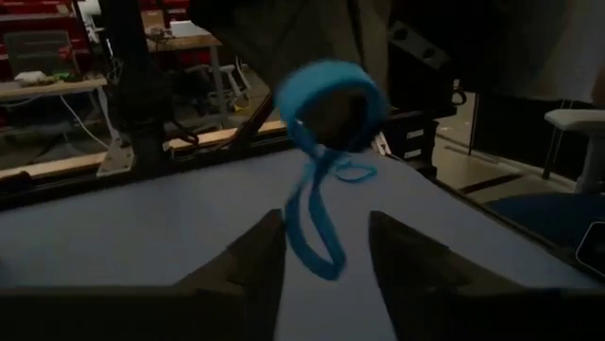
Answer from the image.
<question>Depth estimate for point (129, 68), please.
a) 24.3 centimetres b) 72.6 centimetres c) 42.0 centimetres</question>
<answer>c)</answer>
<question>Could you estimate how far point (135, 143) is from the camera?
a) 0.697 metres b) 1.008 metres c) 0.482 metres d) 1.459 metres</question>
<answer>c)</answer>
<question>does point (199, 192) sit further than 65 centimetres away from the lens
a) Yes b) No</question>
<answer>b)</answer>
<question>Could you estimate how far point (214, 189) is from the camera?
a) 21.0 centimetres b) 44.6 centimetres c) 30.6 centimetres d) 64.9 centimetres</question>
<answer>b)</answer>
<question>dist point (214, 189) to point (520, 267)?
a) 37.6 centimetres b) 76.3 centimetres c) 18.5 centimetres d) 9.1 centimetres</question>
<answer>a)</answer>
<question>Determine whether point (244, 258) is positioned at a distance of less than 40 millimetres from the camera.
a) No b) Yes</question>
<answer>a)</answer>
